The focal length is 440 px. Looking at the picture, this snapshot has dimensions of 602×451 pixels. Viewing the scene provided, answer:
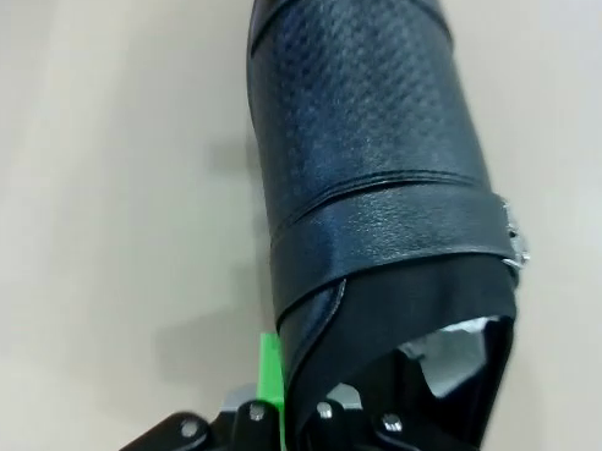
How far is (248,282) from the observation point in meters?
0.208

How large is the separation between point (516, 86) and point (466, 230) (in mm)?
158

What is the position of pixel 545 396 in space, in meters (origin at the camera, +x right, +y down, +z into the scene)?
(0.154, 0.106, 0.235)

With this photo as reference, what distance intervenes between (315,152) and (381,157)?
1.7 cm

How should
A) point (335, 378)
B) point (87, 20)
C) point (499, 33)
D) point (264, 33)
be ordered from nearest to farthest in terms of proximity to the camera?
point (335, 378)
point (264, 33)
point (87, 20)
point (499, 33)

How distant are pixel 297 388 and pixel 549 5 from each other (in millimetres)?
252

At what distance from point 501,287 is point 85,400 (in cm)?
20.8

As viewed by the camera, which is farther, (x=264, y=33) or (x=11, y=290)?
(x=11, y=290)

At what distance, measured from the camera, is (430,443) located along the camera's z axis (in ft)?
0.288

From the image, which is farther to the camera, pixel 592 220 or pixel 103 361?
pixel 592 220

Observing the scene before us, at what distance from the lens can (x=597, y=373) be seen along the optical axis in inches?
9.43

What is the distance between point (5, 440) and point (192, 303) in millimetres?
153

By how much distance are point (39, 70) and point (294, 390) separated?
0.194m

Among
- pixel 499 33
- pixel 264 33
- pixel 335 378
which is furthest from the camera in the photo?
pixel 499 33

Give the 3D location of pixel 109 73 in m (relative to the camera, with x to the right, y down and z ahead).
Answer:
(-0.091, -0.073, 0.192)

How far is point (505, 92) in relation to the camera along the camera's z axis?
214mm

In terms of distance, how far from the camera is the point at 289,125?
0.119m

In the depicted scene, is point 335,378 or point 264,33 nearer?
point 335,378

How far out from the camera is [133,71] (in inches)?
7.60

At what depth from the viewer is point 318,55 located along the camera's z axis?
0.117 metres

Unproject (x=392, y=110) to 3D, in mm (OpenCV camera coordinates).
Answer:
(23, -29, 110)

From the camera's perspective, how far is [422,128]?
0.357 feet

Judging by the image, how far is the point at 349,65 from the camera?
11.4 centimetres
